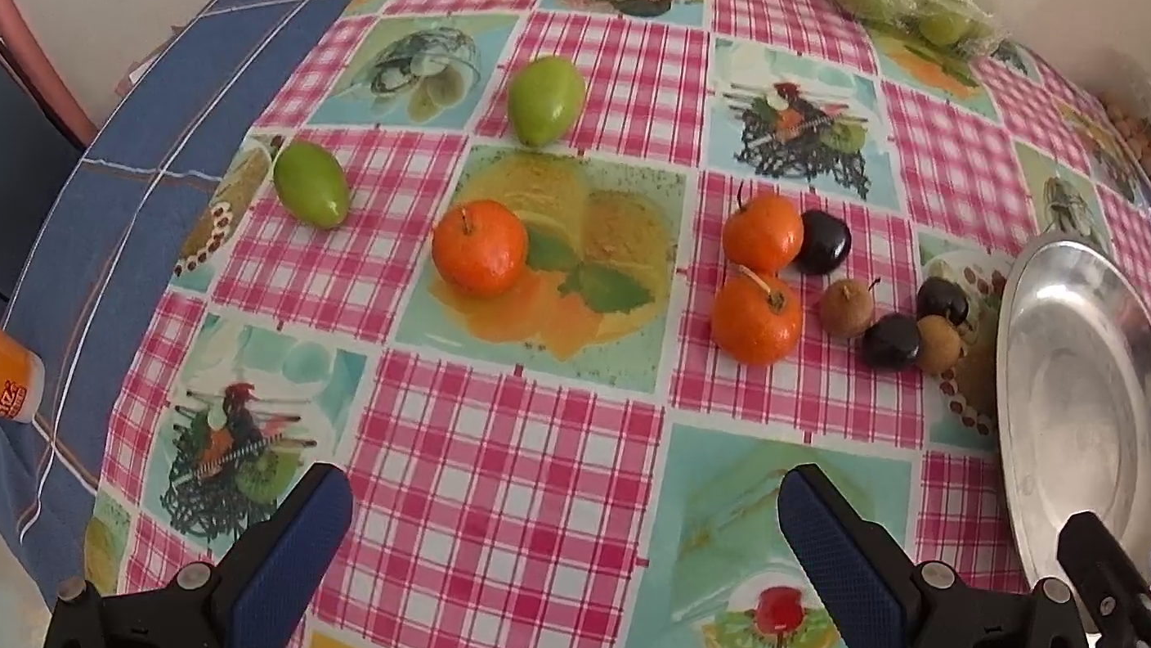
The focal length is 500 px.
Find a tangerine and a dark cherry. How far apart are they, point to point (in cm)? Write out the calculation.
Tangerine: at (481, 240), depth ≈ 19.5 cm
Dark cherry: at (826, 240), depth ≈ 20.1 cm
Gap across the image ≈ 15.0 cm
Depth gap = 20.1 − 19.5 = 0.6 cm
Distance = √(gap across the image² + depth gap²) = √(15.0² + 0.6²) = 15.0 cm
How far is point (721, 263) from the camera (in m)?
0.221
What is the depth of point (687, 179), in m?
0.241
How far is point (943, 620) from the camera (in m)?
0.049
